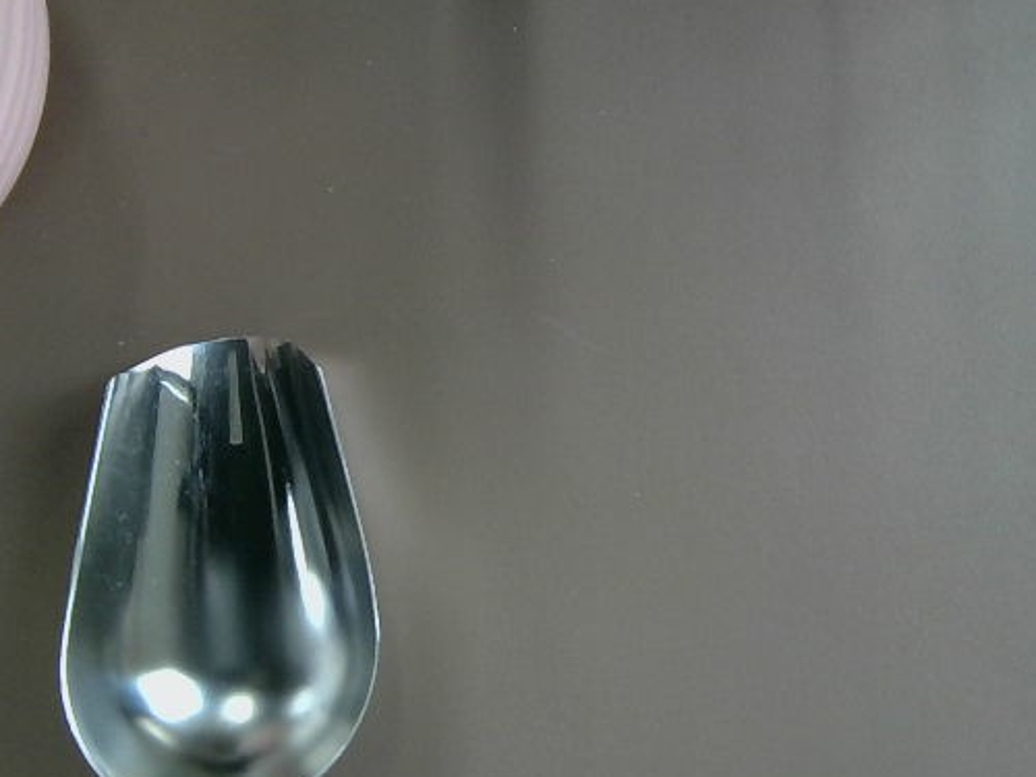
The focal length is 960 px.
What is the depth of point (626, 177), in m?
0.324
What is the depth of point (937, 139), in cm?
32.3
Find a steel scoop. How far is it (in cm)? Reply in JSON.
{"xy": [220, 585], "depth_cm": 30.2}
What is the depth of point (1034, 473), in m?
0.323
